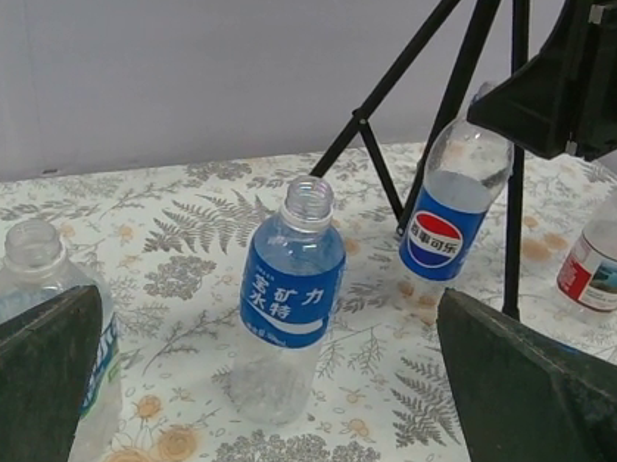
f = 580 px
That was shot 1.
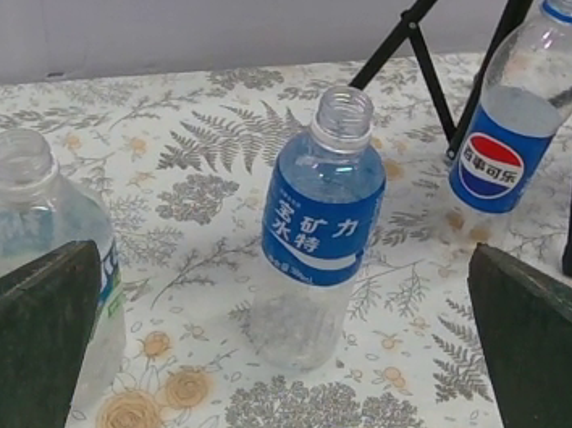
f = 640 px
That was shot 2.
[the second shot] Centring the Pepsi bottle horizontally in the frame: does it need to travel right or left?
left

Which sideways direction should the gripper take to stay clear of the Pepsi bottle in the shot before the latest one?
left

